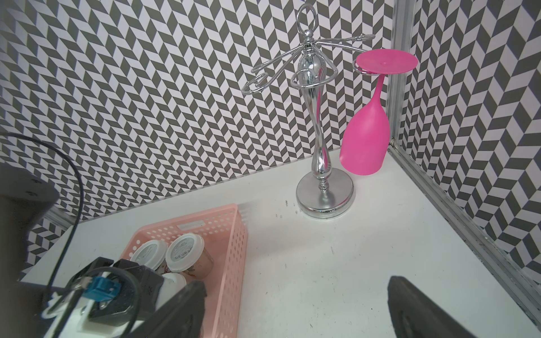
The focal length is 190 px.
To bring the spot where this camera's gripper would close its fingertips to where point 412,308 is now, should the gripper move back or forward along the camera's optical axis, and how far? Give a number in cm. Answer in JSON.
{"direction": "back", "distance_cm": 2.3}

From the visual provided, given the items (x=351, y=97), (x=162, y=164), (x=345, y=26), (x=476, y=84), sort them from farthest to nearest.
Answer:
(x=162, y=164)
(x=351, y=97)
(x=345, y=26)
(x=476, y=84)

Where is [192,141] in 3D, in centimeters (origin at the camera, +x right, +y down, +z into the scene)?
(-27.4, -9.7, 56.9)

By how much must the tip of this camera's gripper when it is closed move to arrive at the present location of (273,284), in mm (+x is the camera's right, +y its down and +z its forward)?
(-20, 138, 260)

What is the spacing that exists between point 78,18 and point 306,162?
0.59 m

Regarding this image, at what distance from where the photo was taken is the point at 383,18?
1.417 ft

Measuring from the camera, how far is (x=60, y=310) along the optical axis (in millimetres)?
158

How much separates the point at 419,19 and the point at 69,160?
0.97 m

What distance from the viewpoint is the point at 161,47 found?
429 mm

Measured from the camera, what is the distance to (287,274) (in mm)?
362

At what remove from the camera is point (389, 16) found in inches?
16.94

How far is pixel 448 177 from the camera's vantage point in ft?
1.44

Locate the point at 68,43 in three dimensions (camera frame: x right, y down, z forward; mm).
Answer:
(-467, -270, 412)

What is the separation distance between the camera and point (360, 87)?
1.698 feet

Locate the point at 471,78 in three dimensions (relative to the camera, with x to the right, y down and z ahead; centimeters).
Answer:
(32.7, -16.1, 33.0)

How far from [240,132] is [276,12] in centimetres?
28.3

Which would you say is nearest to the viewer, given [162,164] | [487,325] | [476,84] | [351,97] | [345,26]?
[487,325]

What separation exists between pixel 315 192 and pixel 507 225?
34.3cm

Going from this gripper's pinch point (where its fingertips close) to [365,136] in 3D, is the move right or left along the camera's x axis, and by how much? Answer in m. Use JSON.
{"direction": "right", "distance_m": 0.131}

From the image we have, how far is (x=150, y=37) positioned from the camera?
41.7 cm

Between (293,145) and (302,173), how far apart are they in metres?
0.10

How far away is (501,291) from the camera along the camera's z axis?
0.28m

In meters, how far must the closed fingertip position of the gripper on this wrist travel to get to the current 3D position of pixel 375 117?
0.28

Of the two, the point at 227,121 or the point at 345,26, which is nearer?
the point at 345,26

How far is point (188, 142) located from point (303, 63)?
42.7cm

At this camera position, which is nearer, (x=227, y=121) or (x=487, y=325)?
(x=487, y=325)
